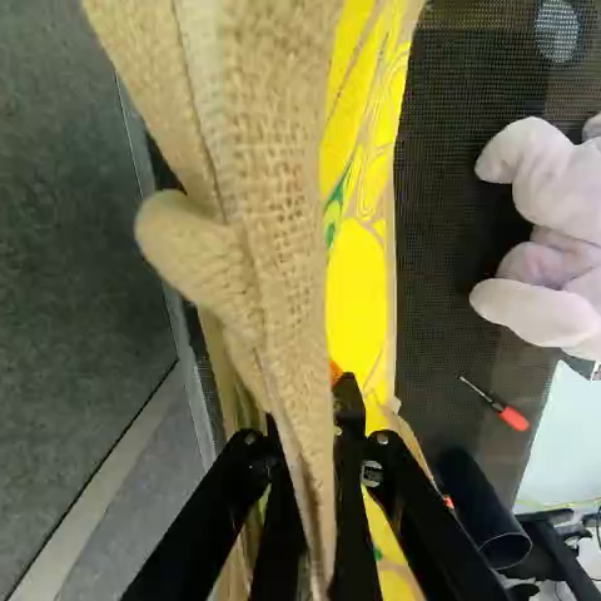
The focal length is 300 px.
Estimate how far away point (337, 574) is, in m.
0.081
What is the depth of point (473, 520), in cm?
46.6
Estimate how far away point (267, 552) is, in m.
0.086
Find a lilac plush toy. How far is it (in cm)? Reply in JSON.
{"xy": [587, 288], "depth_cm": 31.9}
